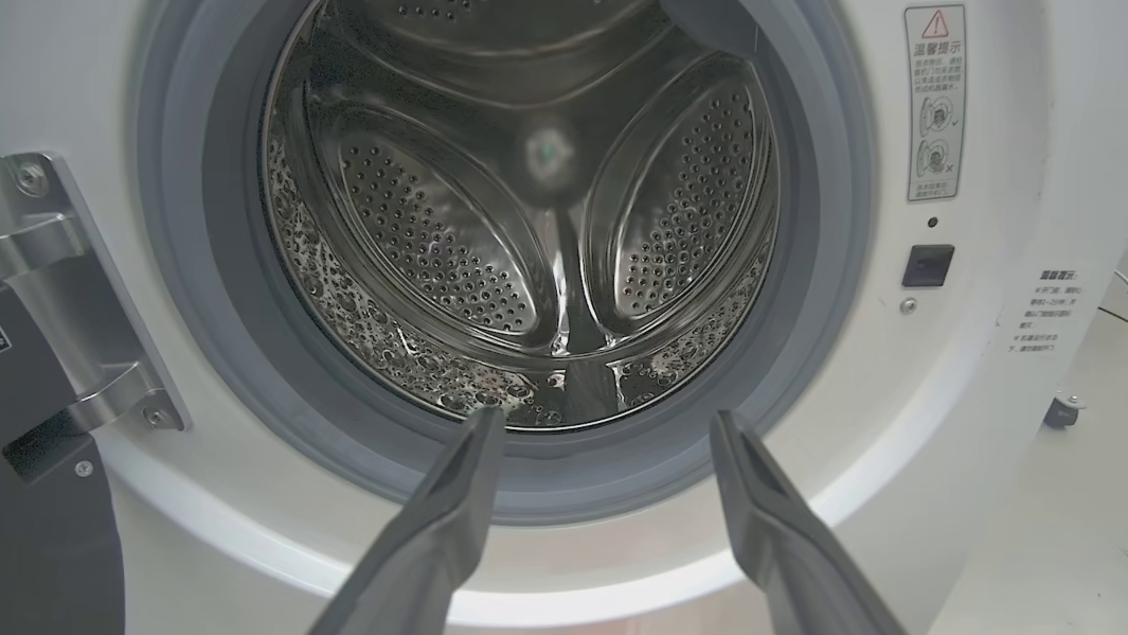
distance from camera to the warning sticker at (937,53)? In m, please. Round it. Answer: 0.20
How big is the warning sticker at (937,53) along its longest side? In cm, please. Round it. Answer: 8
